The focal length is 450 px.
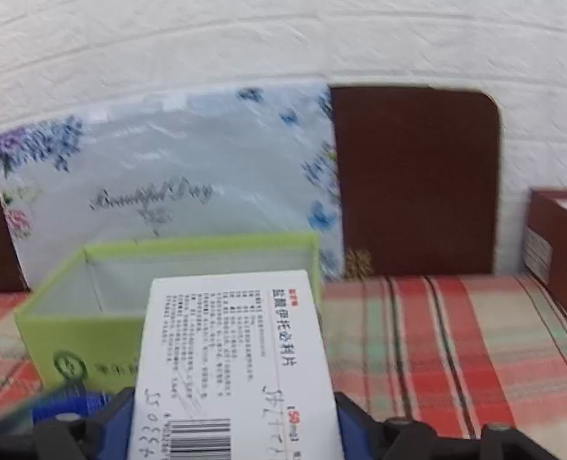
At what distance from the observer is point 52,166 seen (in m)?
0.56

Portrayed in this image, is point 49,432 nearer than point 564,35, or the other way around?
point 49,432

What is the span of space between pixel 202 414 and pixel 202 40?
1.648 feet

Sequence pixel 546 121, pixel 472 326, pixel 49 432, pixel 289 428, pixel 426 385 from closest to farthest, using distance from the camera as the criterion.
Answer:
pixel 49 432
pixel 289 428
pixel 426 385
pixel 472 326
pixel 546 121

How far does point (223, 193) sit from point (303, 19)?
0.788ft

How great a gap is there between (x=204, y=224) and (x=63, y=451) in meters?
0.50

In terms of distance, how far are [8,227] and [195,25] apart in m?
0.40

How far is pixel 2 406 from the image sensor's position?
0.36 meters

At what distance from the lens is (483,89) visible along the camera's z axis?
50.9cm

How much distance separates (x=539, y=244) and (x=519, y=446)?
0.51m

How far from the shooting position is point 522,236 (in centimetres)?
56.1

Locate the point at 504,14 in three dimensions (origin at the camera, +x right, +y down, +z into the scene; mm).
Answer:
(284, -279, 476)

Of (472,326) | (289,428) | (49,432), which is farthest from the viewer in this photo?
(472,326)

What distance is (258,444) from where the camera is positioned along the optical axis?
0.11 metres

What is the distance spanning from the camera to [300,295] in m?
0.16

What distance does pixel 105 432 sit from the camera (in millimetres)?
91

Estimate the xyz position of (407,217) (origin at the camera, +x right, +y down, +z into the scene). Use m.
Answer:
(0.154, -0.018, 0.547)

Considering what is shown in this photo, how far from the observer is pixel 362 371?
0.39m

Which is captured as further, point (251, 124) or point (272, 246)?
point (251, 124)

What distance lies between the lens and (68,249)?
0.60 metres

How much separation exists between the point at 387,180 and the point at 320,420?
1.477ft

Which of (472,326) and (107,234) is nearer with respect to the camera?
(472,326)

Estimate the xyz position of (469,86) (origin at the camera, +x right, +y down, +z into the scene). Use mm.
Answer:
(233, -183, 510)
